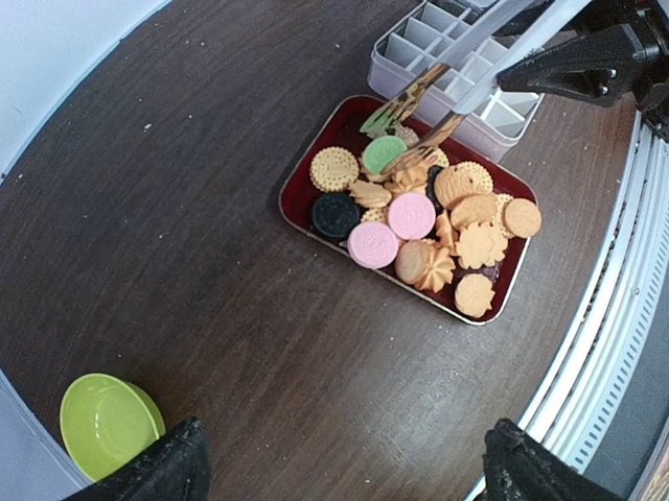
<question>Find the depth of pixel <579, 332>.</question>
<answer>33.2 cm</answer>
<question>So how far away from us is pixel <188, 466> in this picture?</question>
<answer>8.0 cm</answer>
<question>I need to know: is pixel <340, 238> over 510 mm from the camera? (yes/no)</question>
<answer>no</answer>
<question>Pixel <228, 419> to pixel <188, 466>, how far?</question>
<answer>24.5 cm</answer>
